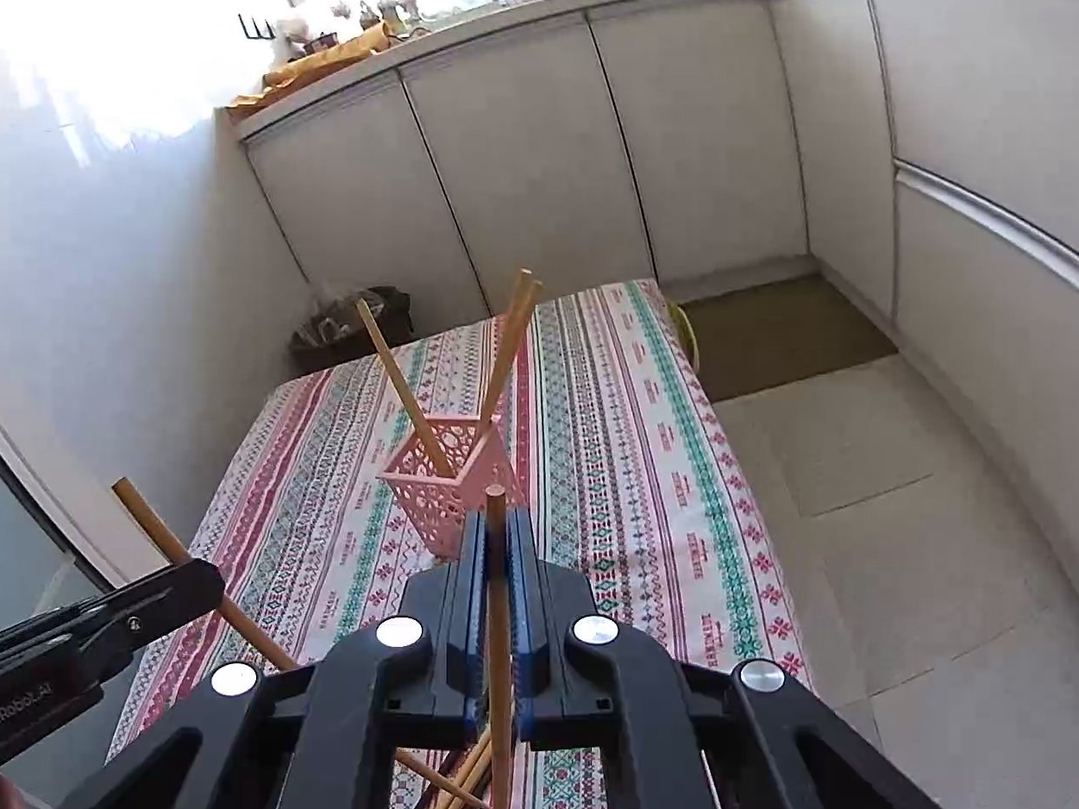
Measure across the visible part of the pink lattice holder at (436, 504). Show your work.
True size ≈ 9.3 cm
Edges: (404, 511), (503, 444)
Size in the image = √((503 - 404)² + (511 - 444)²) = 120 px
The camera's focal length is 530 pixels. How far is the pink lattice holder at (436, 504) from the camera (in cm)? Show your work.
Depth = focal length × true size / size in the image = 530 × 9.3 / 120 = 41.1 cm
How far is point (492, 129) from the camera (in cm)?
98.9
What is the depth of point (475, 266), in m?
1.171
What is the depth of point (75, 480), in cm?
41.2
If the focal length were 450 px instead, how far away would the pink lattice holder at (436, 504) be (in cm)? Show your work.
Depth = focal length × true size / size in the image = 450 × 9.3 / 120 = 34.9 cm
